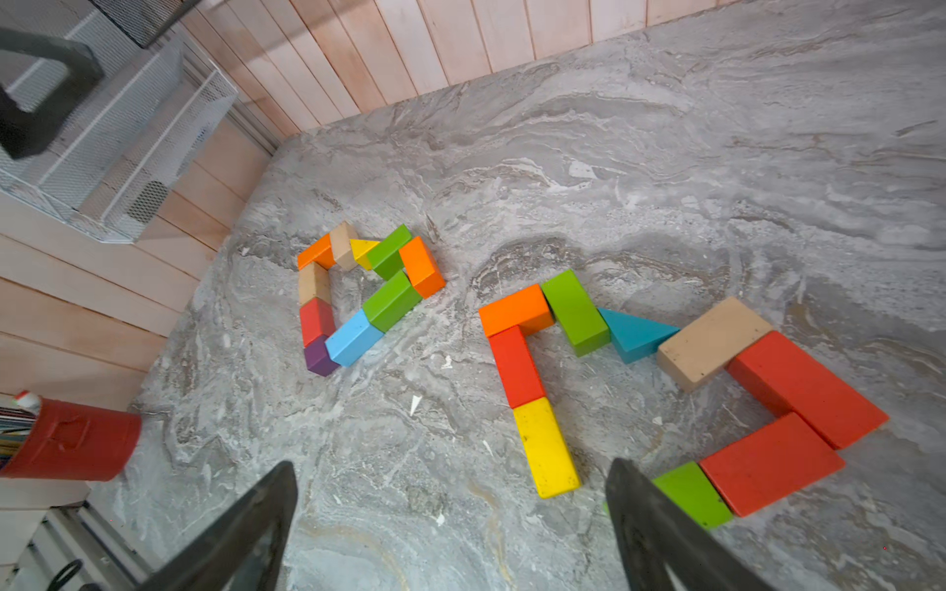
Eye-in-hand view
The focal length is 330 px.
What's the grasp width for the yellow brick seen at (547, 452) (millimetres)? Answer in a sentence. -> From the image, the width of the yellow brick seen at (547, 452) is estimated at 29 millimetres.
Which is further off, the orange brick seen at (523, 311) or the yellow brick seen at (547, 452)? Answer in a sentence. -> Of the orange brick seen at (523, 311) and the yellow brick seen at (547, 452), the more distant from the viewpoint is the orange brick.
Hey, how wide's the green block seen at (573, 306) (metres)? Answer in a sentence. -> Measured across, the green block seen at (573, 306) comes to 0.030 metres.
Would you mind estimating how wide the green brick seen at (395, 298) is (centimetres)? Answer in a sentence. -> Side to side, the width of the green brick seen at (395, 298) is about 3.8 centimetres.
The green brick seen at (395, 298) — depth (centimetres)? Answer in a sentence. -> The distance between the lens and the green brick seen at (395, 298) is 36.3 centimetres.
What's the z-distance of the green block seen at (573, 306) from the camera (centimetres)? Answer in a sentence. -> Relative to the camera, the green block seen at (573, 306) sits at a depth of 27.4 centimetres.
